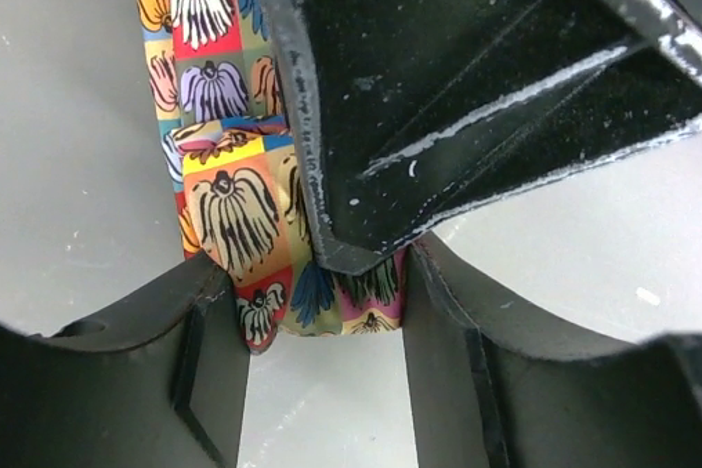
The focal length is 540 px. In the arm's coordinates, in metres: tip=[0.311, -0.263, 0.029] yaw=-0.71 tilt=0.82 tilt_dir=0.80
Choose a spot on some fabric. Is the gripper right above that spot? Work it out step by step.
Fabric: at (228, 151)
Spot straight below the gripper: (327, 227)
Offset right in the picture ≈ -0.021 m
Offset up in the picture ≈ 0.023 m
Picture right, in the arm's axes = (cos(yaw), sin(yaw)) = (cos(-0.71), sin(-0.71)) = (0.758, -0.652)
Picture up, in the arm's axes = (-sin(yaw), cos(yaw)) = (0.652, 0.758)
Move = offset right × picture right + offset up × picture up = -0.021 × (0.758, -0.652) + 0.023 × (0.652, 0.758) = (-0.001, 0.031) m
Goal = tip + move = (0.311, -0.263) + (-0.001, 0.031) = (0.310, -0.232) m
Length of the move = √((-0.001)² + 0.031²) = 0.031 m
Lined up (within 0.02 m)? 0.031 ≥ 0.02, so no
